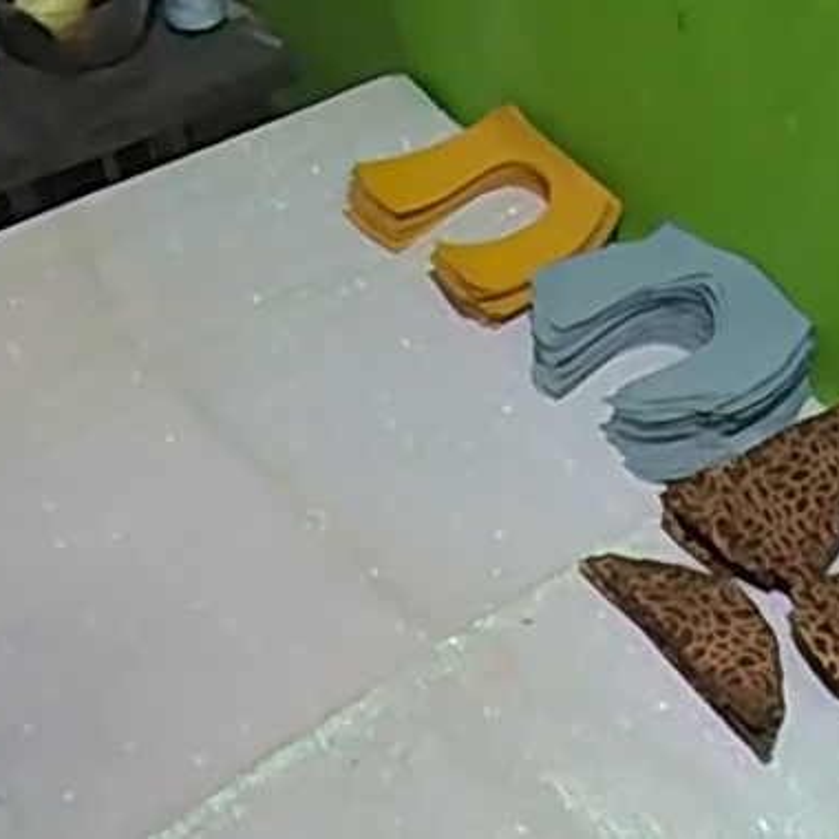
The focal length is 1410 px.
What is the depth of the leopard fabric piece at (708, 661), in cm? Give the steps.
Edges: (583, 559), (772, 756)
Physical size ≈ 13.2 cm
Apparent size = √((772 - 583)² + (756 - 559)²) = 273 px
Distance = focal length × physical size / apparent size = 1410 × 13.2 / 273 = 68.2 cm
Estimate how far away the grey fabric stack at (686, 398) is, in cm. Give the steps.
Edges: (533, 347), (815, 347)
Physical size ≈ 16.0 cm
Apparent size = 815 - 533 = 282 px
Distance = focal length × physical size / apparent size = 1410 × 16.0 / 282 = 80.0 cm
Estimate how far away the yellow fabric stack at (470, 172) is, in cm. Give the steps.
Edges: (359, 162), (526, 309)
Physical size ≈ 14.2 cm
Apparent size = √((526 - 359)² + (309 - 162)²) = 222 px
Distance = focal length × physical size / apparent size = 1410 × 14.2 / 222 = 90.2 cm
